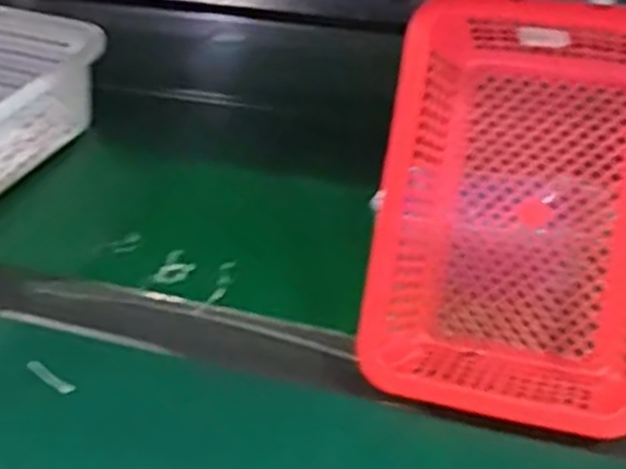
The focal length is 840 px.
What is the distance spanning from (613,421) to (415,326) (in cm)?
12.8

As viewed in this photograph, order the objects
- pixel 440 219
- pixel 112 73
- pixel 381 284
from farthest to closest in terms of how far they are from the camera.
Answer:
pixel 112 73 > pixel 440 219 > pixel 381 284

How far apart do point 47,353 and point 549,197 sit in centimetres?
32.1

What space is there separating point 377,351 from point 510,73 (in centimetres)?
18.3

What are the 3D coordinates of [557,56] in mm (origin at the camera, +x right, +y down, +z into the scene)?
(143, -104, 475)

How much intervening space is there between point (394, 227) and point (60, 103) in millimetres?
316

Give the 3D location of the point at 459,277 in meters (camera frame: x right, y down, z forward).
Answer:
(0.088, 0.025, 0.497)

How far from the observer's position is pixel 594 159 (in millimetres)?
477

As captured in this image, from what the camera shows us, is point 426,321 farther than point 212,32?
No

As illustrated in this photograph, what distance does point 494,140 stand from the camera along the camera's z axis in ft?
1.620

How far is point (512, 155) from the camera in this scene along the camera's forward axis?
0.490 meters

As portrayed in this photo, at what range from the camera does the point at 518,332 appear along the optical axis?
0.485 meters

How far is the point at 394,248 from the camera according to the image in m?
0.459

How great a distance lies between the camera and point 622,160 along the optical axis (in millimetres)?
472

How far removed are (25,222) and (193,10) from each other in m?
0.327

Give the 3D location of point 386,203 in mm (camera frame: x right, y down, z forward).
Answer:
(41, -17, 450)

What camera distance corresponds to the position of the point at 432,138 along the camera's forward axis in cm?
49.5

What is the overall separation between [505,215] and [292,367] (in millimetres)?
157

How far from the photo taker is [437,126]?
1.620ft

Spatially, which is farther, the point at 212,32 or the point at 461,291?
the point at 212,32

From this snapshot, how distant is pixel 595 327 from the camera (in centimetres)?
47.1

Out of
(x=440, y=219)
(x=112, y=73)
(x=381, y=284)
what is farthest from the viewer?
(x=112, y=73)

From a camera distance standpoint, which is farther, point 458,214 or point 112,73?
point 112,73
